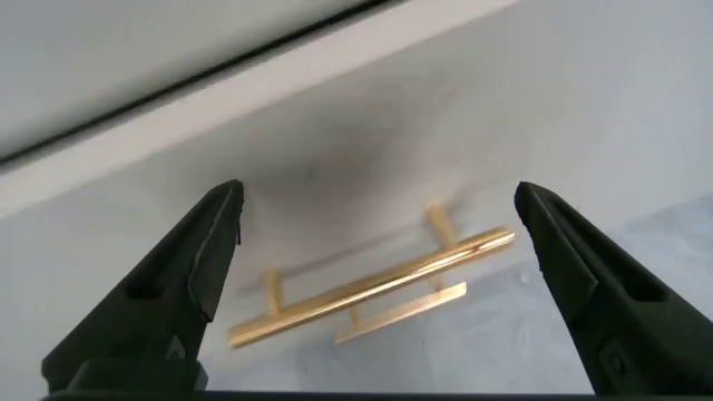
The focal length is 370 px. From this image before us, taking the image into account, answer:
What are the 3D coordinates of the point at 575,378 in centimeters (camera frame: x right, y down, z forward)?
(32.9, 26.8, 53.4)

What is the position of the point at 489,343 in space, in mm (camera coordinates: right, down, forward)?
(219, 234, 583)

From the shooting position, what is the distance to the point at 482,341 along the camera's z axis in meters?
0.586

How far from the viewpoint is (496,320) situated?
594 millimetres

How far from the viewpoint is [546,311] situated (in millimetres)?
581

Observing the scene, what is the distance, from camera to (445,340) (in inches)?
23.65

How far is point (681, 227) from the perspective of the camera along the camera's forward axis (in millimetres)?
583

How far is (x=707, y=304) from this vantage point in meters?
0.532

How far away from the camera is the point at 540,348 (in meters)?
0.563

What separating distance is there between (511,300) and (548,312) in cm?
5.7

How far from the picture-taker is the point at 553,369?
548 mm

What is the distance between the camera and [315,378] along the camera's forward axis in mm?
624

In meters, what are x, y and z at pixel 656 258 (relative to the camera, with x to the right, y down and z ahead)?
(0.483, 0.097, 0.574)
